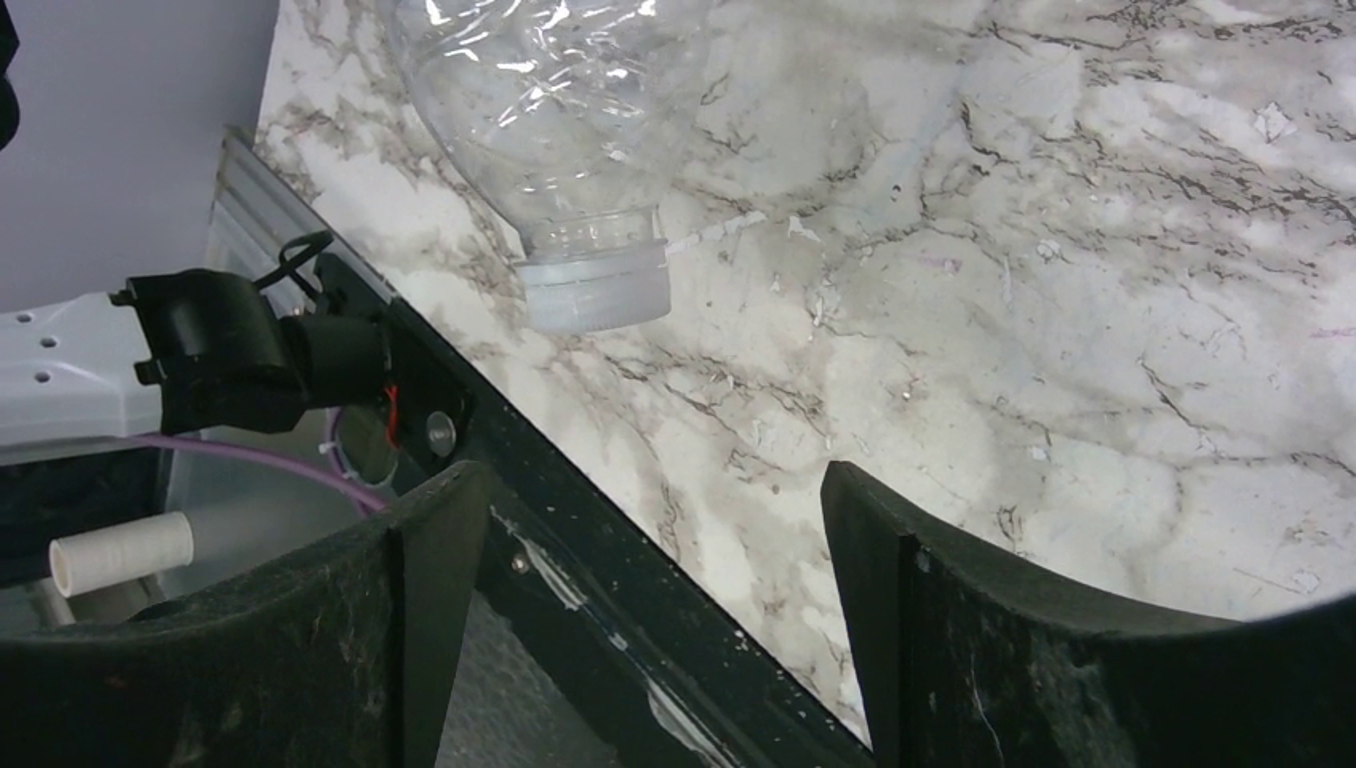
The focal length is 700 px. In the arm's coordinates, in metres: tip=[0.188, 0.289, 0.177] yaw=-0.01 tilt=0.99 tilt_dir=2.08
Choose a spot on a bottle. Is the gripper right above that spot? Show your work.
Bottle: at (552, 84)
Going straight down, the gripper lands at: (905, 410)
Gap right in the image ≈ -0.001 m
Gap up in the image ≈ 0.074 m
Image right, in the arm's axes = (cos(yaw), sin(yaw)) = (cos(-0.01), sin(-0.01)) = (1.000, -0.010)
Image up, in the arm's axes = (-sin(yaw), cos(yaw)) = (0.010, 1.000)
Move = gap right · image right + gap up · image up = -0.001 · (1.000, -0.010) + 0.074 · (0.010, 1.000) = (0.000, 0.074) m
Goal = tip + move = (0.188, 0.289) + (0.000, 0.074) = (0.188, 0.363) m
Length of the move = √(0.000² + 0.074²) = 0.074 m
Lined up (within 0.02 m)? 0.074 ≥ 0.02, so no
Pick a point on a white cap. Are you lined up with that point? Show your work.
White cap: at (600, 292)
Going straight down, the gripper lands at: (905, 410)
Gap right in the image ≈ -0.003 m
Gap up in the image ≈ 0.038 m
Image right, in the arm's axes = (cos(yaw), sin(yaw)) = (cos(-0.01), sin(-0.01)) = (1.000, -0.010)
Image up, in the arm's axes = (-sin(yaw), cos(yaw)) = (0.010, 1.000)
Move = gap right · image right + gap up · image up = -0.003 · (1.000, -0.010) + 0.038 · (0.010, 1.000) = (-0.003, 0.038) m
Goal = tip + move = (0.188, 0.289) + (-0.003, 0.038) = (0.185, 0.327) m
Length of the move = √((-0.003)² + 0.038²) = 0.038 m
Lined up (within 0.02 m)? 0.038 ≥ 0.02, so no
